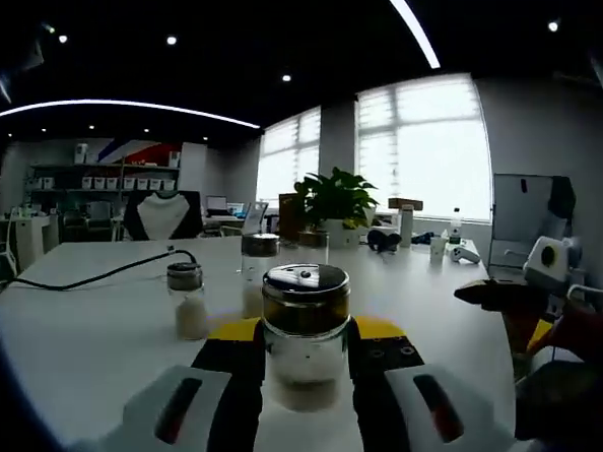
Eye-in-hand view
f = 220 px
Input: Is point (x=478, y=169) nearer to the camera than point (x=226, y=227), or the other way round?
Output: Point (x=478, y=169)
Input: farther from camera: point (x=465, y=276) than point (x=416, y=105)? (yes/no)
Output: No
Input: How far into the scene is point (x=294, y=166), counting from the camera? No need to be exact.
Output: About 358 centimeters
Input: Camera distance of point (x=417, y=156)? No need to be exact.
Output: About 208 centimeters
Input: Quick check: how far is point (x=478, y=169) from point (x=465, y=276)? No need to be exact.
Output: About 188 centimeters
Input: Range to point (x=375, y=241)? No need to be exact.
Output: About 89 centimeters
Input: Can you measure point (x=294, y=166) to point (x=417, y=156)? No need to be exact.
Output: About 209 centimeters
